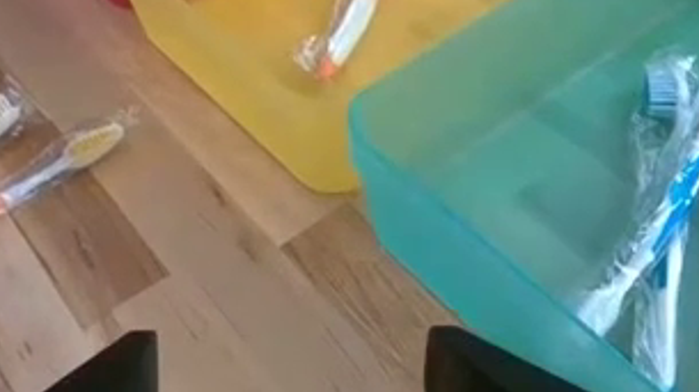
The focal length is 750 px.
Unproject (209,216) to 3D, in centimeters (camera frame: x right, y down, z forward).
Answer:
(-6.3, 0.9, 32.9)

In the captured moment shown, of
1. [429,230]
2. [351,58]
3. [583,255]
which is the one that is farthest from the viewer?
[351,58]

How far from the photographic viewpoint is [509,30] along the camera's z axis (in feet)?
1.048

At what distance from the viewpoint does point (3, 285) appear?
307 millimetres

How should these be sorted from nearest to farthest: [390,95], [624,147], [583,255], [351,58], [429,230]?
1. [429,230]
2. [390,95]
3. [583,255]
4. [624,147]
5. [351,58]

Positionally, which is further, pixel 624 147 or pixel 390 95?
pixel 624 147

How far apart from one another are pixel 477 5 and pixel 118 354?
0.355 meters

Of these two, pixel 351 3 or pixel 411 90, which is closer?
pixel 411 90

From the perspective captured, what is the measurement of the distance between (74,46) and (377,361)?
252 millimetres

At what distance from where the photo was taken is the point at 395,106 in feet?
0.969

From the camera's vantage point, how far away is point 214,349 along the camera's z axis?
0.288 metres

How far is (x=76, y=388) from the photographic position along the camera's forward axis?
79mm

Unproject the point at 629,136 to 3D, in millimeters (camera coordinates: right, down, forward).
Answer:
(121, -26, 350)

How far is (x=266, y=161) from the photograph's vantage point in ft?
1.143

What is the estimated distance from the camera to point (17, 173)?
340mm

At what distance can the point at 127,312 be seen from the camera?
298 mm

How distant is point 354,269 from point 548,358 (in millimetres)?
89

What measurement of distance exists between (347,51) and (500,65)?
85mm

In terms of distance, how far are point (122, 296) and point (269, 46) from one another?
16.3 centimetres

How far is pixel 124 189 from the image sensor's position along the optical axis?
34.0 cm

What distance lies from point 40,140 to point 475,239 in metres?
0.232

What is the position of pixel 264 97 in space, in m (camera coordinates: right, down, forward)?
(-0.035, -0.040, 0.304)

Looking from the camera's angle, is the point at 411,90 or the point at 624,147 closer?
the point at 411,90
